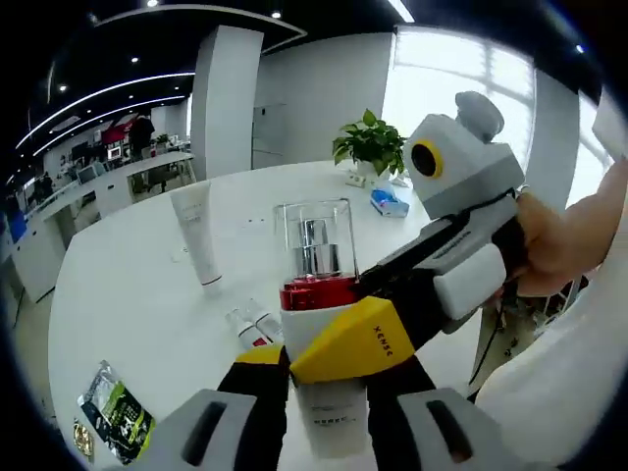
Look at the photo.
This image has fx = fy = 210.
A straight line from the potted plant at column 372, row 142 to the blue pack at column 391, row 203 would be fourteen inches long.
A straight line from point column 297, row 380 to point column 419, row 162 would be five inches long.
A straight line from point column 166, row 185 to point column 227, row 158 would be forty-five inches long.
